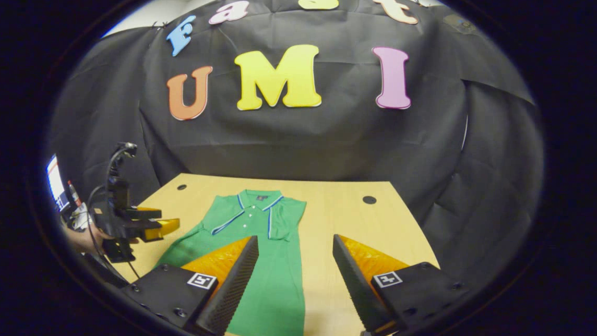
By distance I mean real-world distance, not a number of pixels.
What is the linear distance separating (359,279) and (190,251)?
472mm

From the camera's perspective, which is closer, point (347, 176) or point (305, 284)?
point (305, 284)

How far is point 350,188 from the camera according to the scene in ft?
2.15

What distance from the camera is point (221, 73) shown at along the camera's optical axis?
0.57m

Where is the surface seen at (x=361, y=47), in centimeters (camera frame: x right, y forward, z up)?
(25.8, 46.1, 54.2)

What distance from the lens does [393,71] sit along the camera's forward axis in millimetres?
472

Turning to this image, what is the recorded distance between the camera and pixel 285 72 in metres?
0.55

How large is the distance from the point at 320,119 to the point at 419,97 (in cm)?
45.6

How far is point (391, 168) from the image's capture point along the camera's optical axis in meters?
0.66

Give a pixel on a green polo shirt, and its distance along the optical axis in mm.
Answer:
[266,266], 331 mm

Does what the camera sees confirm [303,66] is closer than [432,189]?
Yes

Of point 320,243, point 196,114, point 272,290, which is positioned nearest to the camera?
point 272,290

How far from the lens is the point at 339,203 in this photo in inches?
22.48

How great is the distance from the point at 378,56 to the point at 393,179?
0.61 meters

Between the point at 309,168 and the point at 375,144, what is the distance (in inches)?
11.85

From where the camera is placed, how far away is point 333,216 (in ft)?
1.66

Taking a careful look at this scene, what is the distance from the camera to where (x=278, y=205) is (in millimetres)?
564

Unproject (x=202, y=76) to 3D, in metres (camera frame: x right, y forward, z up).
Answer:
(-0.447, 0.576, 0.490)
